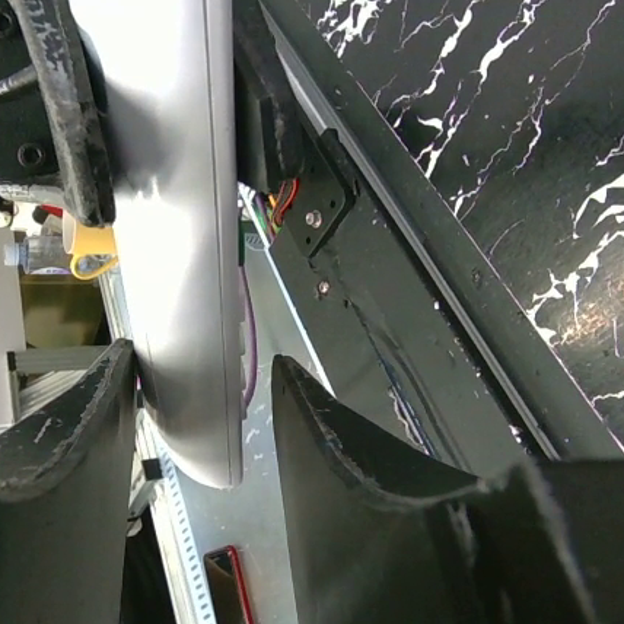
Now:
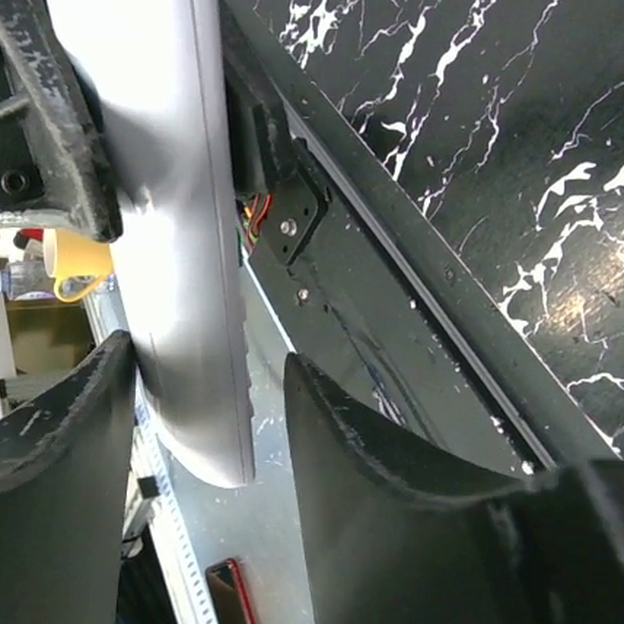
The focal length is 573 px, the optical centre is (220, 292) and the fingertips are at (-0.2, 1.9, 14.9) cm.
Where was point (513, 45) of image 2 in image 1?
[564, 45]
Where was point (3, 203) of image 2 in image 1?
[16, 175]
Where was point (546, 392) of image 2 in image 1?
[568, 405]
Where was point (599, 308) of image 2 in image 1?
out of view
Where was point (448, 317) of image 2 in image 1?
[472, 321]
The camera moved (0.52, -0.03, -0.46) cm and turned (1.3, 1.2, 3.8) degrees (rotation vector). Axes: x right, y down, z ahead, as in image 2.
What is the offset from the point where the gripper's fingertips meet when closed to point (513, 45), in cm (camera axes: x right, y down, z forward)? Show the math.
Match in image 1: (564, 45)
Lens distortion: small
Without the rotation = (564, 45) rotated by (-1.3, -1.2, -3.8) degrees = (528, 42)
Shift in x = 528 - 513 = 15 px
Pixels from centre = 528 - 220 = 308 px
Depth = (focal length * move right - pixels from centre * move ahead) / shift = (573 * 0.52 - 308 * (-0.46)) / 15 = (297.96 - (-141.68)) / 15 = 439.64 / 15 = 29.3 cm
Right of the camera ≈ 15.2 cm
Down from the camera ≈ -12.8 cm
From the fingertips = (right, down, depth) - fingertips = (15.2, -12.8, 29.3) - (-0.2, 1.9, 14.9) = (15.4, -14.7, 14.4) cm
Is that point where the fingertips would close? no
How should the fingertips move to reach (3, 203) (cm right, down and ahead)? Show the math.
Match in image 1: (16, 175)
Lens distortion: small
Without the rotation = (16, 175) rotated by (-1.3, -1.2, -3.8) degrees = (-4, 202)
Shift in x = -4 - 3 = -7 px, too small to triangulate
Depth ≈ 14.3 cm
Right of the camera = (x - centre x) * depth / focal length = (3 - 220) * 14.3 / 573 = -5.4 cm
Down from the camera = (y - centre y) * depth / focal length = (203 - 292) * 14.3 / 573 = -2.2 cm
From the fingertips = (right, down, depth) - fingertips = (-5.4, -2.2, 14.3) - (-0.2, 1.9, 14.9) = (-5.2, -4.1, -0.6) cm
Is that point where the fingertips would close? no
